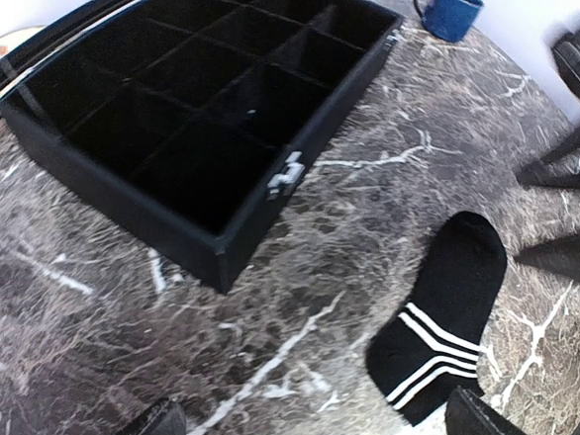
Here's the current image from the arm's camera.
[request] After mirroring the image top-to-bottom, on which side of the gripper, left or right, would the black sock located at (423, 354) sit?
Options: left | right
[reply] right
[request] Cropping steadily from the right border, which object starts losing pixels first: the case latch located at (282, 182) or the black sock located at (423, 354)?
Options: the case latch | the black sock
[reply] the black sock
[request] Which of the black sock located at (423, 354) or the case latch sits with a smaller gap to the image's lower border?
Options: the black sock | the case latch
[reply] the black sock
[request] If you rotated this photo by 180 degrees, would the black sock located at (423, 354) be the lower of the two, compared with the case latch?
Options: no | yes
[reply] no
